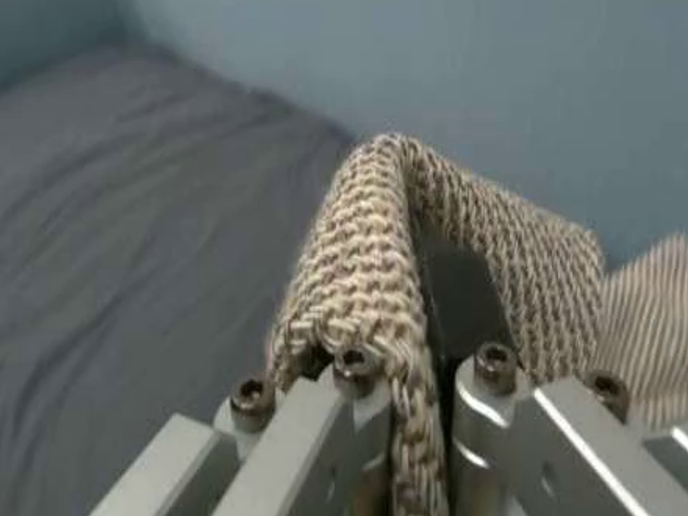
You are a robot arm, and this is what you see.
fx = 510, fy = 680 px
Query: Can you tell how far pixel (199,7) is from the camera?
A: 55.9 cm B: 96.9 cm C: 168.0 cm
Result: B
Query: Is pixel (621,215) less than 30 cm from the camera?
A: Yes B: No
Result: B
Query: Find the depth of pixel (246,63).
A: 93.5 cm B: 66.6 cm
Result: A
Query: How far away does pixel (634,86) sit from the point where this was shot?
A: 100.3 cm B: 50.1 cm
Result: B
Query: Which one is more in the foreground, pixel (89,258) or pixel (0,393)?
A: pixel (89,258) B: pixel (0,393)
Result: B
Query: How far does pixel (568,169) sit from pixel (634,86)?
A: 10.3 cm B: 20.3 cm C: 40.2 cm D: 5.2 cm
Result: A
Query: I want to know how far pixel (568,169) is from the camera.
A: 94.0 cm B: 58.5 cm C: 151.1 cm D: 36.4 cm
Result: B
Query: Not the pixel distance, the real one: how far is pixel (89,258) from pixel (246,63)?
A: 66.6 cm B: 45.7 cm
Result: B
